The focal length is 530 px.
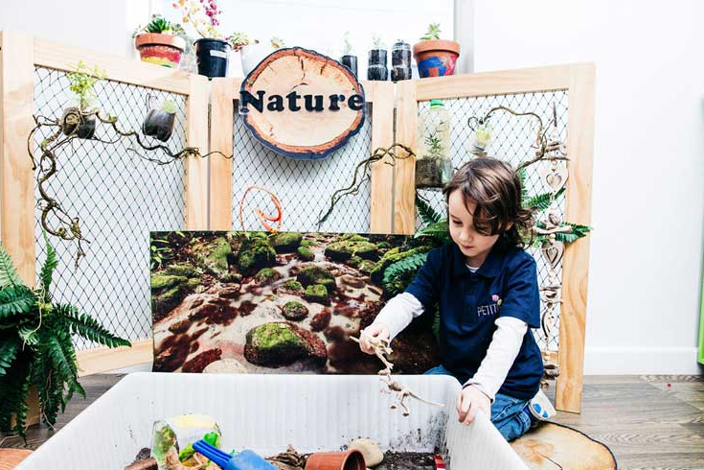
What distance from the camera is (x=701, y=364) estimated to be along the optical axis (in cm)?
249

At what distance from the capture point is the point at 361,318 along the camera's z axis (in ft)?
6.42

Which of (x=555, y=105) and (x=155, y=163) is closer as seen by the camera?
(x=555, y=105)

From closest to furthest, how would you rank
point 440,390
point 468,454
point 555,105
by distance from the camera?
1. point 468,454
2. point 440,390
3. point 555,105

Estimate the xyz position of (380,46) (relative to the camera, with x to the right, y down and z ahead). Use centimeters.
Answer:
(13, -84, 239)

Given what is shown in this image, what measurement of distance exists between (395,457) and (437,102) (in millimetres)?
1379

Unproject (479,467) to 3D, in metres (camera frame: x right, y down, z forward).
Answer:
(0.27, 0.49, 1.13)

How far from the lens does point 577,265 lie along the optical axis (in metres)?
2.02

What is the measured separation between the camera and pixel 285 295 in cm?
195

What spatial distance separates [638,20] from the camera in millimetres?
2427

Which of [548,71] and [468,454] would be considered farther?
[548,71]

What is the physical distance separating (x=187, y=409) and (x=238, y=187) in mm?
1228

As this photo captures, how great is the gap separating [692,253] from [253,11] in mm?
2388

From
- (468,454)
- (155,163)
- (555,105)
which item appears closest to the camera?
(468,454)

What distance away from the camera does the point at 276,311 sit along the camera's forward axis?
6.38 feet

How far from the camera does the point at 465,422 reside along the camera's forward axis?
123 centimetres

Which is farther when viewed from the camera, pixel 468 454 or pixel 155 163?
pixel 155 163

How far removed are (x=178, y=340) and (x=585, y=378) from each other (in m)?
1.77

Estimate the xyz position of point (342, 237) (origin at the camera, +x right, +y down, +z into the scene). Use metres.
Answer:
(-0.04, 0.01, 1.98)

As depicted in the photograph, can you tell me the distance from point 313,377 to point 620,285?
5.65 ft

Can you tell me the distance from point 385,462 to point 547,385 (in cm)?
77

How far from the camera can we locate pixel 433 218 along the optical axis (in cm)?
208

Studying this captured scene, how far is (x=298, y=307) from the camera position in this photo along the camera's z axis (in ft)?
6.38
